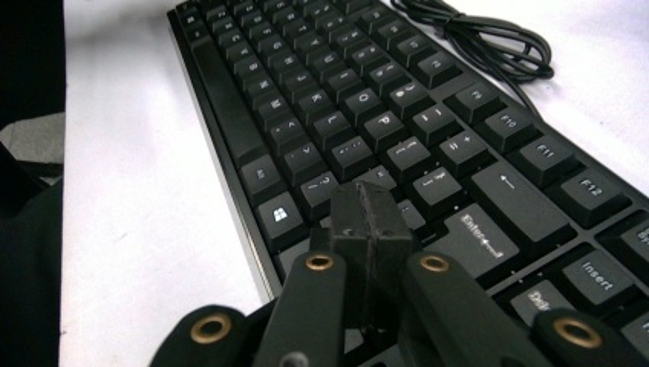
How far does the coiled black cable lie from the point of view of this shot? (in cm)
17.7 centimetres
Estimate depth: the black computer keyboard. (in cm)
16.8 centimetres
